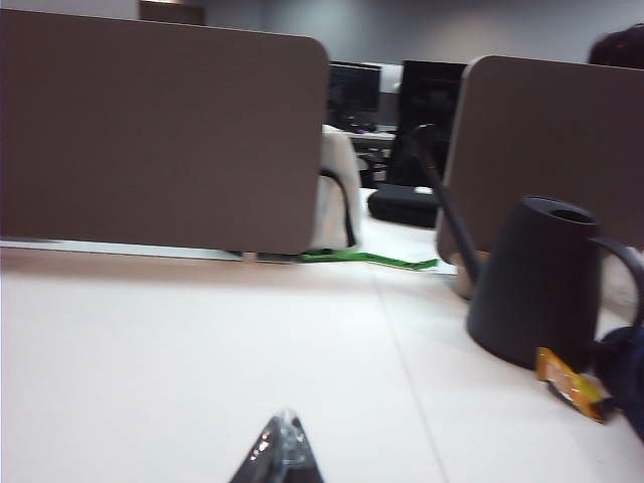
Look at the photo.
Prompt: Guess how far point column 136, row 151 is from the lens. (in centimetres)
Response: 67.3cm from the camera.

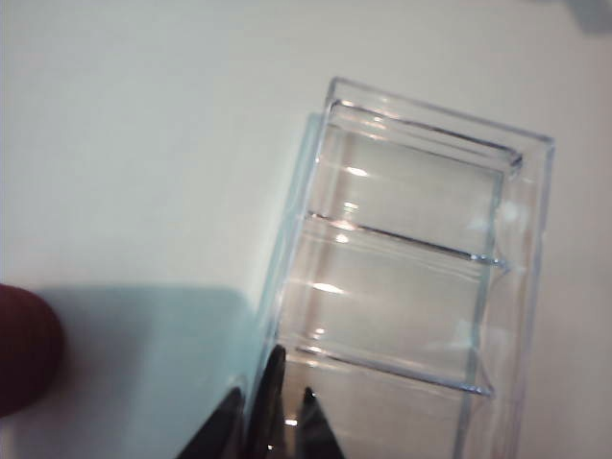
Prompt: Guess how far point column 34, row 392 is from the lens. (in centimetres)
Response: 12.6cm from the camera.

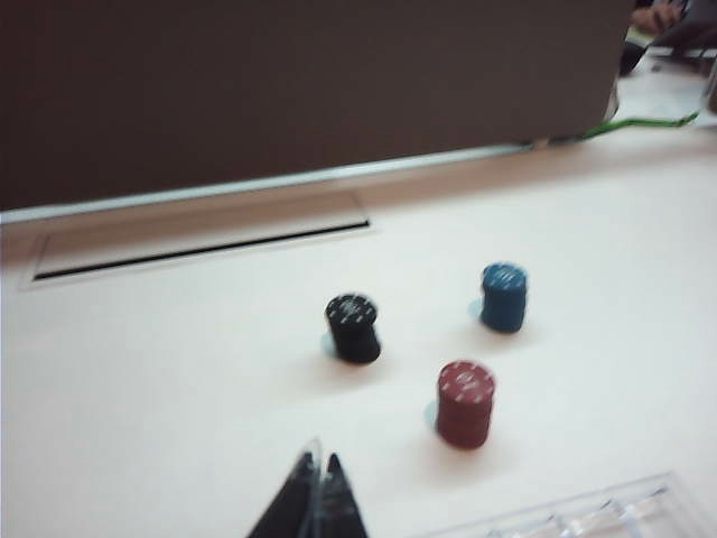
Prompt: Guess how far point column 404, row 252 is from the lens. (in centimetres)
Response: 57.3cm from the camera.

